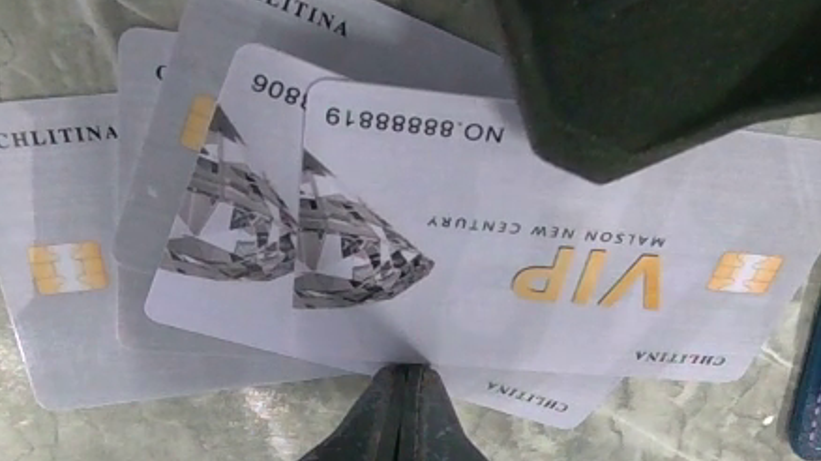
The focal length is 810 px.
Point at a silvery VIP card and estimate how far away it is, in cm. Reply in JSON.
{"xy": [488, 261], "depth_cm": 13.6}
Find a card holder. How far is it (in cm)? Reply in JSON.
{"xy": [818, 443], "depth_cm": 17.1}
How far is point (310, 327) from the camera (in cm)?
14.0
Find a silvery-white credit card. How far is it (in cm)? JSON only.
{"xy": [261, 2], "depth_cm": 11.8}
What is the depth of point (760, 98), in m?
0.08
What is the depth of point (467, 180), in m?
0.13
